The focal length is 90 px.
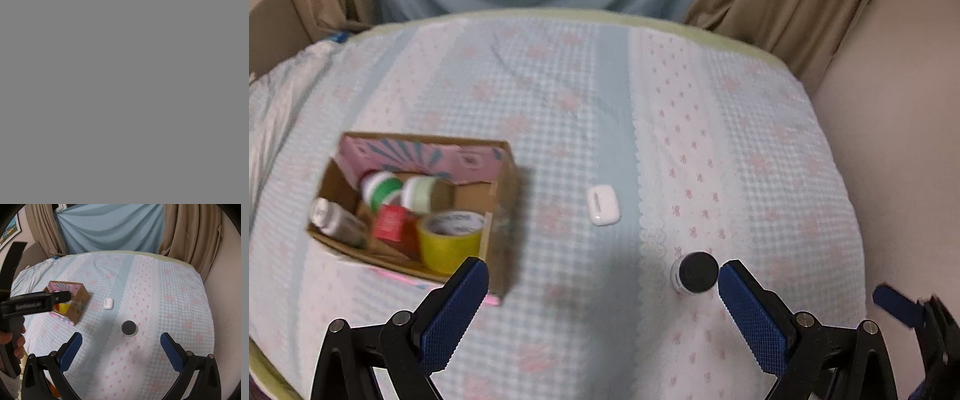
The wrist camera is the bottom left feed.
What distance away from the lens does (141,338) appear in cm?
30.9

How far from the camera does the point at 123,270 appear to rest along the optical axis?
51.4 centimetres

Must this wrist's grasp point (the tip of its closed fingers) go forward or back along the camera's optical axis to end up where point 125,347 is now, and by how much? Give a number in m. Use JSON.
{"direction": "forward", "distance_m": 0.169}

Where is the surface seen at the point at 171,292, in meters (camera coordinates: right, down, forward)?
(0.245, -0.065, 0.394)

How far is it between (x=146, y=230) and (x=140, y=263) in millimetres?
445

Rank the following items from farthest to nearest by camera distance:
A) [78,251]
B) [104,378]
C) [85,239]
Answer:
[78,251]
[85,239]
[104,378]

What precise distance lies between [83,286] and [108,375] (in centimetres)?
36.6

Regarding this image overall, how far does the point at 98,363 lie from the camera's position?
0.905 feet

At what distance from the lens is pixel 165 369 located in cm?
23.3

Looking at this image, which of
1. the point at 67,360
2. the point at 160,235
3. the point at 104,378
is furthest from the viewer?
the point at 160,235

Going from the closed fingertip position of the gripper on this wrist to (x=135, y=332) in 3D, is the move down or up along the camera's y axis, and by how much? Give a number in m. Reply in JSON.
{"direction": "down", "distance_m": 0.060}

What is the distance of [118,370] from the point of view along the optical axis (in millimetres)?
256

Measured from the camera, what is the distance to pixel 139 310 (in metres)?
0.370

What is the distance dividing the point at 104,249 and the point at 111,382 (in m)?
1.114

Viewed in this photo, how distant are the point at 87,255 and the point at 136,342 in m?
0.781

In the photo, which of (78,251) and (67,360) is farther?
(78,251)

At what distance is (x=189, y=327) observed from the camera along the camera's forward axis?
0.960 feet

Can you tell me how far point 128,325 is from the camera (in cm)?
30.6

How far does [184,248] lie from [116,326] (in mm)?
729

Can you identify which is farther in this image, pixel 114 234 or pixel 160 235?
pixel 114 234

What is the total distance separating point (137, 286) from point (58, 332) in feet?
1.445

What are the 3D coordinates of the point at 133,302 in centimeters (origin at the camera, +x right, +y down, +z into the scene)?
(5.7, -1.4, 39.3)

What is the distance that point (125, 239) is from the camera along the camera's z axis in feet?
2.459

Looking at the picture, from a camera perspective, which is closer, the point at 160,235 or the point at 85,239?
the point at 160,235

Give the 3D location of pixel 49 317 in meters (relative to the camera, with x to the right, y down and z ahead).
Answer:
(-0.389, 0.065, 0.408)

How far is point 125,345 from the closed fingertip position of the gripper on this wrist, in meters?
0.201

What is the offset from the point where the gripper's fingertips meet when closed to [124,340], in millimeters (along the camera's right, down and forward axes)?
(16, 87, 183)
